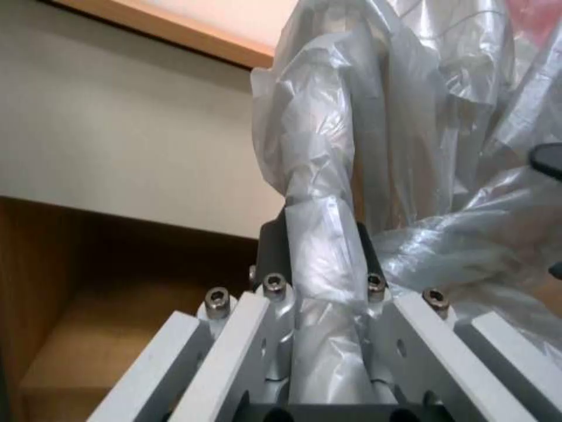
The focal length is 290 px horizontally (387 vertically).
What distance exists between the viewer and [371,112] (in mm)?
136

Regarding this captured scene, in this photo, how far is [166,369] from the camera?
7.1cm

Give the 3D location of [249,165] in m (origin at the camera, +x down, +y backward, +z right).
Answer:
(-0.037, -0.314, -0.035)

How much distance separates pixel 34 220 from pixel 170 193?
19.3 centimetres

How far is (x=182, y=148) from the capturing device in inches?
11.53

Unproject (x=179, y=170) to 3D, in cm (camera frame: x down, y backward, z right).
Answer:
(-3.1, -29.9, -10.6)

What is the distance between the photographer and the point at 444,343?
7.3 cm

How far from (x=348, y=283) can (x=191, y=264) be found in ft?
1.936

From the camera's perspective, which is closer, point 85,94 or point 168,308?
point 85,94

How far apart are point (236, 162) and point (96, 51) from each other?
14.5cm

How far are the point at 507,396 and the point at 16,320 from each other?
0.472 meters

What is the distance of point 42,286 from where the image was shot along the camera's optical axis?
38.8 cm

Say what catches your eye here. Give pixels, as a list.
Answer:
- garbage bag (328, 176)

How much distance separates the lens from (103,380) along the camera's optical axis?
0.410 m

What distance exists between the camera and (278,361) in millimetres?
94

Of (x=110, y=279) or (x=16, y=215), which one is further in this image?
(x=110, y=279)

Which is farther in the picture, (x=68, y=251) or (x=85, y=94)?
(x=68, y=251)

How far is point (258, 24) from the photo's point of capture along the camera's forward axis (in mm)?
564
